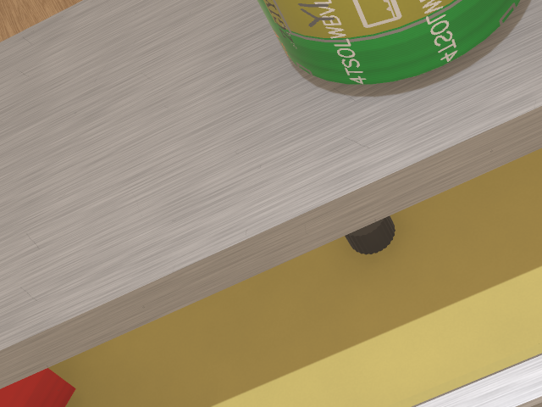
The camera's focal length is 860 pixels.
1. Of the two, the point at (351,404) and the point at (498,41), which is closest to the camera? Format: JSON
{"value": "point at (498,41)"}
2. distance camera the point at (524,126)
Give it in inches. Format: JSON
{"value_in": 9.5}
3. Along the viewing direction, how far away is the point at (78,85) in inches? Format: JSON
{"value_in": 12.9}
4. For this image, determine the depth of the point at (192,247). Give it in inches. Format: JSON
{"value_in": 10.1}
5. How much depth separates the point at (437,19) from the point at (528,269) in inches? Format: JSON
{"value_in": 2.4}
6. I need the actual distance from the point at (192,247) to the point at (498,41), not the on-screen one. Give it in inches. Format: JSON
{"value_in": 4.3}
7. Could you work out the distance between the point at (524,126) and the point at (437,19) in inches? Format: JSON
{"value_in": 1.5}
